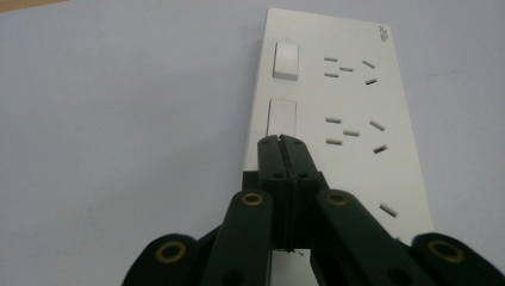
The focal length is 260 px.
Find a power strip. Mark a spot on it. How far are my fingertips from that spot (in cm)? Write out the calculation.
Where the fingertips would meet: at (274, 160), depth ≈ 11.4 cm
Power strip: at (330, 101), depth ≈ 13.9 cm
Forward = object depth − fingertip depth = 13.9 − 11.4 = 2.5 cm
Right of the fingertips ≈ 3.2 cm
Down from the fingertips ≈ -3.0 cm
Total distance = √(forward² + right² + down²) = √(2.5² + 3.2² + (-3.0)²) = 5.0 cm
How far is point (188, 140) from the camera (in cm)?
15.0
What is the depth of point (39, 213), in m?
0.12
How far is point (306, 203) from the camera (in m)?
0.08
